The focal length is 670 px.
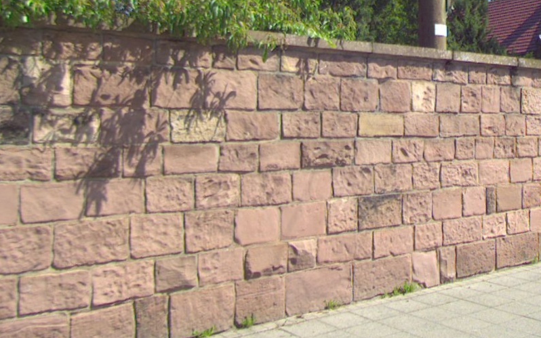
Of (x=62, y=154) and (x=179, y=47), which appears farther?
(x=179, y=47)

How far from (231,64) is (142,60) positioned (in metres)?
0.60

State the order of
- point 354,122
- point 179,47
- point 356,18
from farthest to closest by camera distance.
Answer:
1. point 356,18
2. point 354,122
3. point 179,47

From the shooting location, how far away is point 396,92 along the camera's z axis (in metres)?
5.33

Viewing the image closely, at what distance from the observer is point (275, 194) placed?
4.78 meters

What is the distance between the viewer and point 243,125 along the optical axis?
462 cm

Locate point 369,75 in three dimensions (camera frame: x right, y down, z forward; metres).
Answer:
(0.77, -0.70, 5.18)

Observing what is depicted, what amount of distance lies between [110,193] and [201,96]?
800 millimetres

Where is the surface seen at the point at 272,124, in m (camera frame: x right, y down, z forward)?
(0.03, -0.30, 4.75)

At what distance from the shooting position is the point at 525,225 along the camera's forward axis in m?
6.23

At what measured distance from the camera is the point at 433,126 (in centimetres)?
556

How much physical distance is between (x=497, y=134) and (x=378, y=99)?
1482mm

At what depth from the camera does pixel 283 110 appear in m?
4.80

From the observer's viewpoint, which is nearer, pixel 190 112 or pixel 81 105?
pixel 81 105

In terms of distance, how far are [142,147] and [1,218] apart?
2.74 ft

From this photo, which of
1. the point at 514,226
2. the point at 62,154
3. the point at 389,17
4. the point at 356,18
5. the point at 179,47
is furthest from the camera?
the point at 389,17

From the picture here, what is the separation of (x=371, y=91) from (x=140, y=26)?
1902 millimetres

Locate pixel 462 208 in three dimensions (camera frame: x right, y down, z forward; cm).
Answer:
(169, 34, 576)

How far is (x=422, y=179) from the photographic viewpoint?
217 inches

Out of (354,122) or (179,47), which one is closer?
(179,47)

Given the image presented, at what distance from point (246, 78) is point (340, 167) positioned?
39.2 inches

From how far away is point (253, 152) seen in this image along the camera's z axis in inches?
184

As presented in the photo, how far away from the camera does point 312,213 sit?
4.93 m
